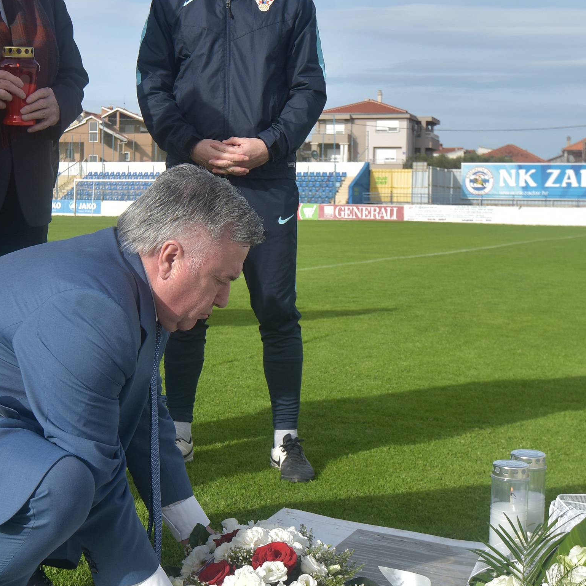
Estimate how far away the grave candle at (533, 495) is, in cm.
307.8
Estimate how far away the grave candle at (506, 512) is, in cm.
300.6
